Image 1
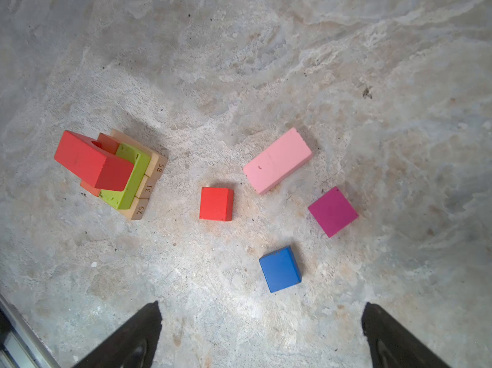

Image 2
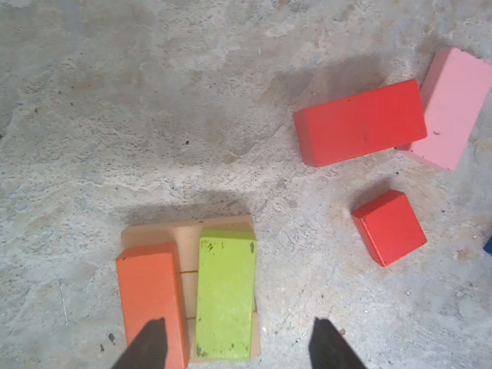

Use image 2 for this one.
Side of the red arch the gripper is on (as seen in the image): left
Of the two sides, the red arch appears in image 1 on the left.
